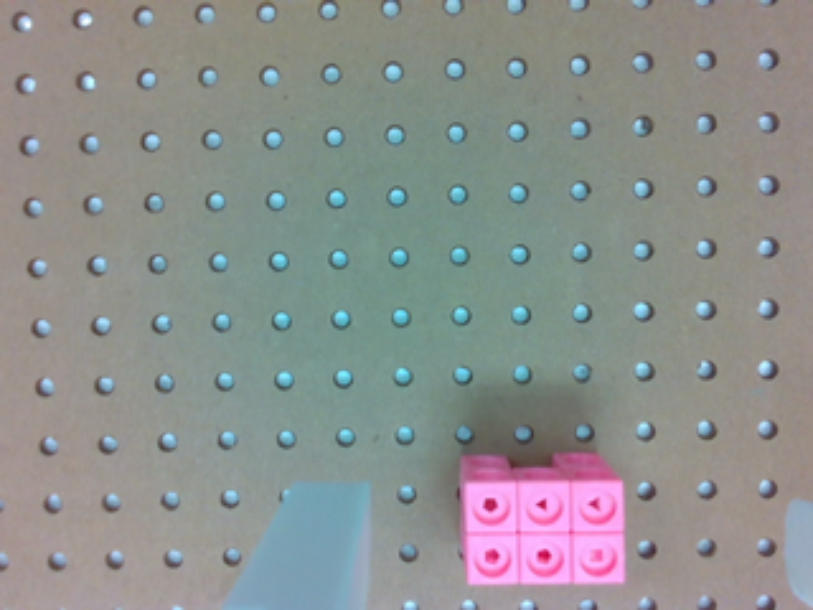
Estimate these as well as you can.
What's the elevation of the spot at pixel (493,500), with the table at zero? Around 35mm.
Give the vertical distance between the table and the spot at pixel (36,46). Around 0mm.
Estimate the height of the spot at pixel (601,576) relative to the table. Around 39mm.
